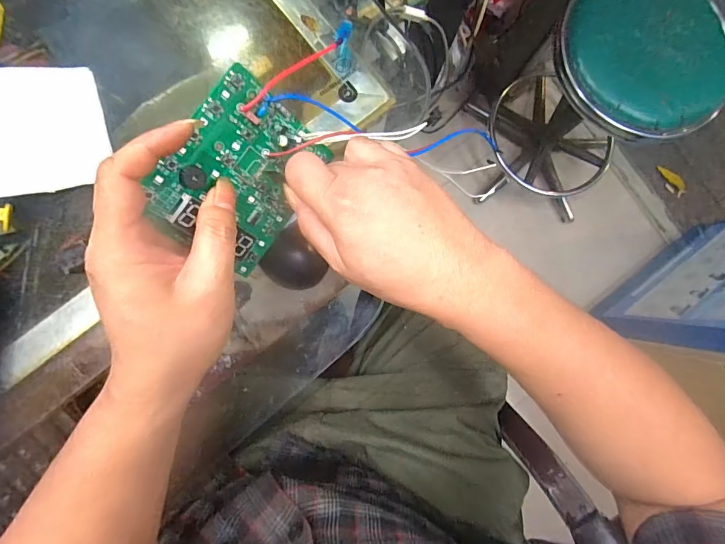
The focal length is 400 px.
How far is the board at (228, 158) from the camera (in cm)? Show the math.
Endpoints: (278, 99), (178, 235)
Physical size ≈ 11.1 cm
Apparent size = sqrt((278 - 178)^2 + (235 - 99)^2) = 169 px
Depth = focal length * physical size / apparent size = 400 * 11.1 / 169 = 26.3 cm
